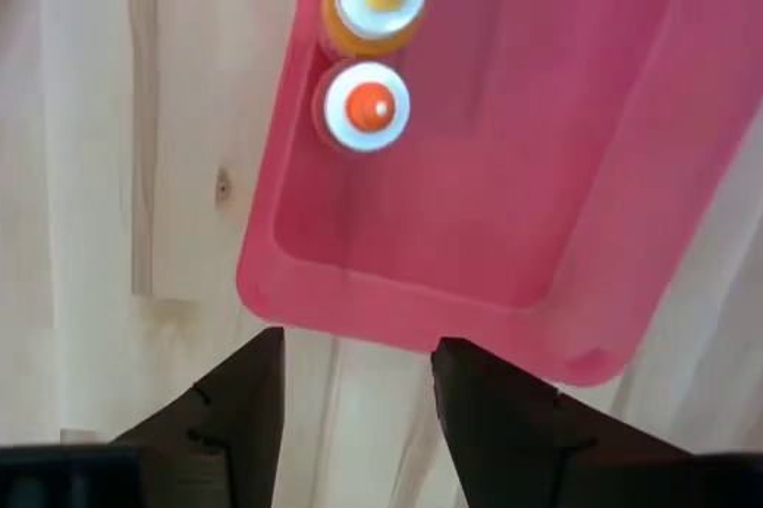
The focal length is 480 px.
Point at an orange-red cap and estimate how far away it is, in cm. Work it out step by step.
Position in the image: (361, 109)
Opposite edges: (370, 82), (370, 131)
Span in the image = 131 − 82 = 49 px
Actual span ≈ 1.4 cm
Depth = focal length × actual span / span in the image = 480 × 1.4 / 49 = 13.7 cm
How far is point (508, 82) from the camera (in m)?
0.240
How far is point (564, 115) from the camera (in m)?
0.246
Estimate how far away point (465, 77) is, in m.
0.238
